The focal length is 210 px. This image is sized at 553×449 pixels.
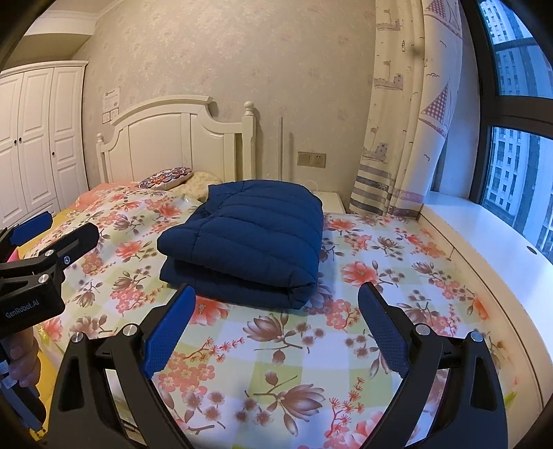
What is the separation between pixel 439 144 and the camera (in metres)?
0.470

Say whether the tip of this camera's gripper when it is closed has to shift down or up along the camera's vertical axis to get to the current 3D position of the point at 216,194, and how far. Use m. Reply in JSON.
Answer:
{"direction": "up", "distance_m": 0.110}

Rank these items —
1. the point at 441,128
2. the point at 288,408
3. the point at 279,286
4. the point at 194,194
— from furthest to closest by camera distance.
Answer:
the point at 194,194 > the point at 441,128 > the point at 279,286 > the point at 288,408

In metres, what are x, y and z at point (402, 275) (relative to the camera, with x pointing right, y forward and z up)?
(0.253, 0.379, -0.094)

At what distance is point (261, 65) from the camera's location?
1037 mm

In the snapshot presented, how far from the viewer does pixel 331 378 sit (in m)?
0.203

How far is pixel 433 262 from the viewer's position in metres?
0.412

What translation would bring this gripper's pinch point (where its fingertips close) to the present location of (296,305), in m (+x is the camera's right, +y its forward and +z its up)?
(0.024, 0.159, -0.070)

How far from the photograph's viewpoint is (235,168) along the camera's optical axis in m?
1.342

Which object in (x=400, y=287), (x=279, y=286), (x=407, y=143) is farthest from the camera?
(x=407, y=143)

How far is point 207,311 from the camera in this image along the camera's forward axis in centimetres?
29.4

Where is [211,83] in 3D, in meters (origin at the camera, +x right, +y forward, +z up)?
(-0.444, 1.124, 0.968)

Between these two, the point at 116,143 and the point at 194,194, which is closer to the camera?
the point at 194,194

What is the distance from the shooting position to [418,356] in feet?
0.173

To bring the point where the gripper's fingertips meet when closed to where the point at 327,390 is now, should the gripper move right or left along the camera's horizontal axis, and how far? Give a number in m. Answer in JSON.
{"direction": "right", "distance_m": 0.055}

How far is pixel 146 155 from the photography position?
1360 mm

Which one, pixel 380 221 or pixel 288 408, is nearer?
pixel 288 408

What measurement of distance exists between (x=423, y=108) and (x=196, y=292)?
71.7 centimetres

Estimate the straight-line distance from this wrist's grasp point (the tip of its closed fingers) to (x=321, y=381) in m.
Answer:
0.165

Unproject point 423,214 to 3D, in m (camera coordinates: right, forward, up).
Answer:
(0.473, 0.581, 0.049)

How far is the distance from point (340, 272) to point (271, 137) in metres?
1.090

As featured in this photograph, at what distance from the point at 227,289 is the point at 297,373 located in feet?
0.509

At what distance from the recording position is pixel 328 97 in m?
1.084

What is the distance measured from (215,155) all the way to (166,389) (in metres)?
1.352

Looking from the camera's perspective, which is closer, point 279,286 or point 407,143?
point 279,286

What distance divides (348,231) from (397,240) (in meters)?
0.138

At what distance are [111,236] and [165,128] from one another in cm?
117.0
